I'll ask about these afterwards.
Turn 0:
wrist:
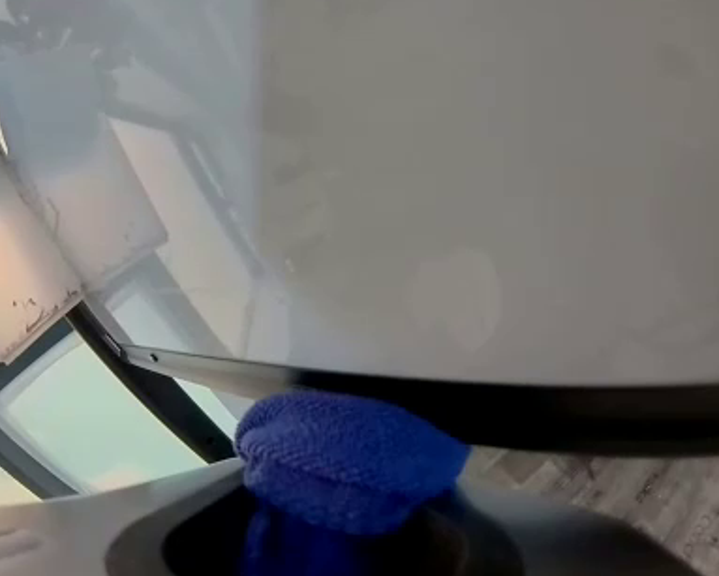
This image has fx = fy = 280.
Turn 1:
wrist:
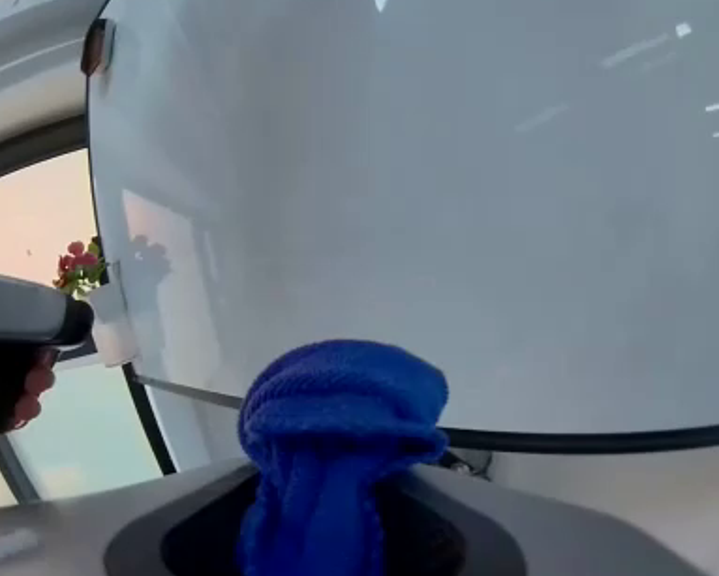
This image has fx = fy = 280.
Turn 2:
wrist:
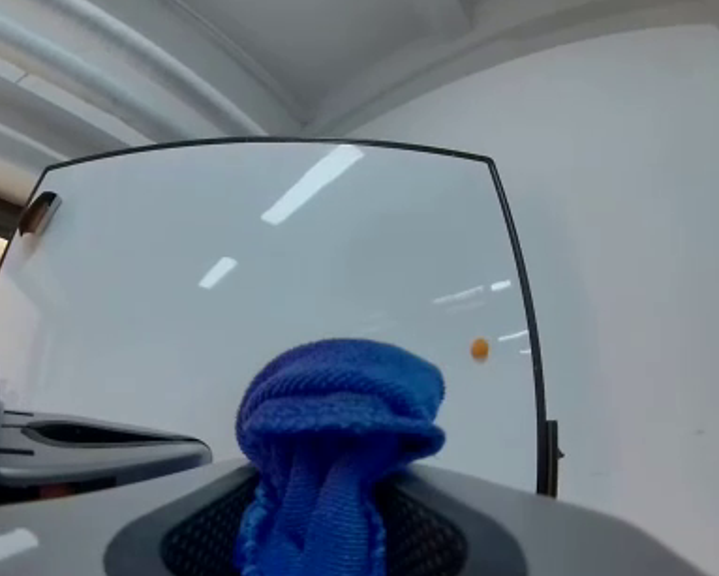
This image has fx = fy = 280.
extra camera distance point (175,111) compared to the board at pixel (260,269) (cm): 31.5
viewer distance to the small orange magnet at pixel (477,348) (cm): 45.2
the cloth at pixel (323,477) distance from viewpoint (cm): 7.1
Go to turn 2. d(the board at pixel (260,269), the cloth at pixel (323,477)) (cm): 42.3
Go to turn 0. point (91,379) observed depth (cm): 58.0
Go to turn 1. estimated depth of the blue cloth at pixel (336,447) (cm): 7.1
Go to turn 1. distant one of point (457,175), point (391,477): point (457,175)
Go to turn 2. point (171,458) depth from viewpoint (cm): 11.5
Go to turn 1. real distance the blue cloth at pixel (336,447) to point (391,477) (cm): 2.1
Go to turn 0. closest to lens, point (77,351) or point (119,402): point (77,351)
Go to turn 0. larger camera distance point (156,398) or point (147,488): point (156,398)
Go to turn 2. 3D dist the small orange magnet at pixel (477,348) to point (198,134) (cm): 107.4
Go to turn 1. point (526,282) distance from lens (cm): 18.9
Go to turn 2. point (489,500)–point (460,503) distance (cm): 0.9
